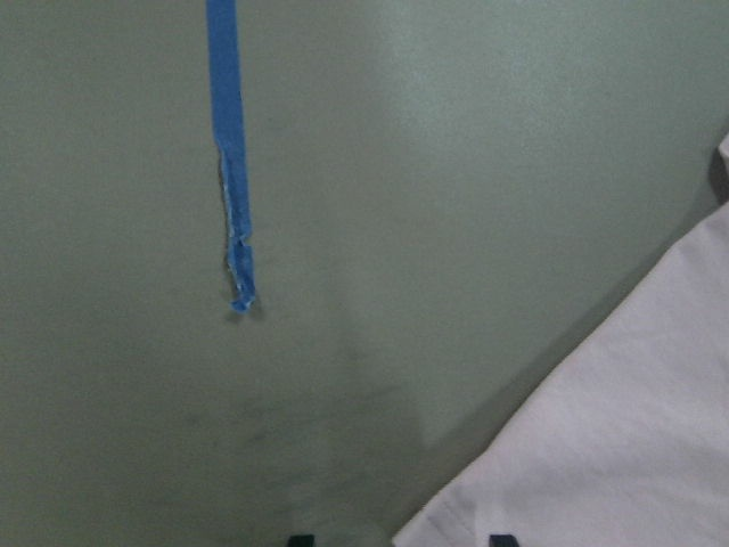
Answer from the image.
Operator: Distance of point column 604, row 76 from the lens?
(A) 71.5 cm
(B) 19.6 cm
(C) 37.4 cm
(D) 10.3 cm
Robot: (B) 19.6 cm
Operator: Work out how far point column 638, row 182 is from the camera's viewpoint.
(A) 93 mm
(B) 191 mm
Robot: (B) 191 mm
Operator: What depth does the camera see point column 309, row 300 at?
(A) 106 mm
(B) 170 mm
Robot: (B) 170 mm
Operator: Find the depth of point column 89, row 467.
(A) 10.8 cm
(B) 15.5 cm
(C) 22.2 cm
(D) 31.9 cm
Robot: (B) 15.5 cm
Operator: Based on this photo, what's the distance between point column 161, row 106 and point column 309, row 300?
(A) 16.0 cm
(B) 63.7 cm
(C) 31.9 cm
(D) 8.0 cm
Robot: (D) 8.0 cm
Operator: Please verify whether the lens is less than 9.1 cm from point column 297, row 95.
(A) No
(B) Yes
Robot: (A) No
